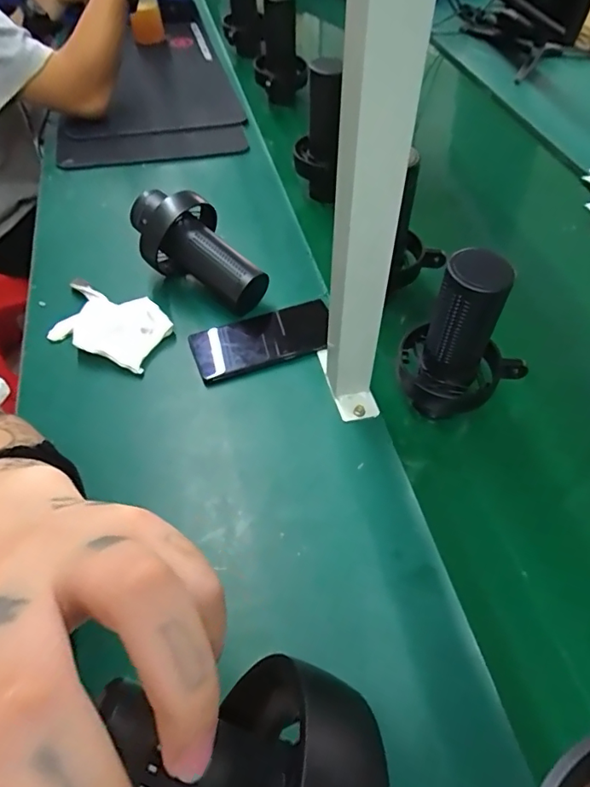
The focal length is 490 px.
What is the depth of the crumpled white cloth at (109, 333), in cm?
55.1
